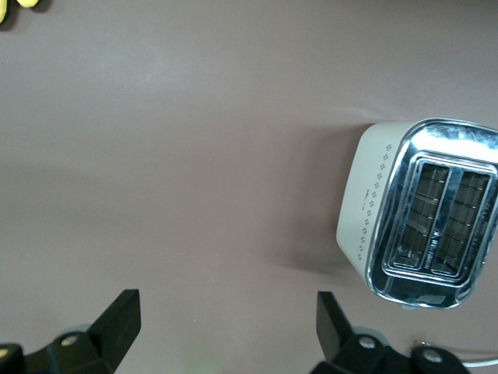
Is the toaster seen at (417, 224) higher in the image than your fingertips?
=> Yes
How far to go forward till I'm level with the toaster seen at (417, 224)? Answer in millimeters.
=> Approx. 234 mm
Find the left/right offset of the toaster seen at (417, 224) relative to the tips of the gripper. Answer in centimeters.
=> Right: 24 cm
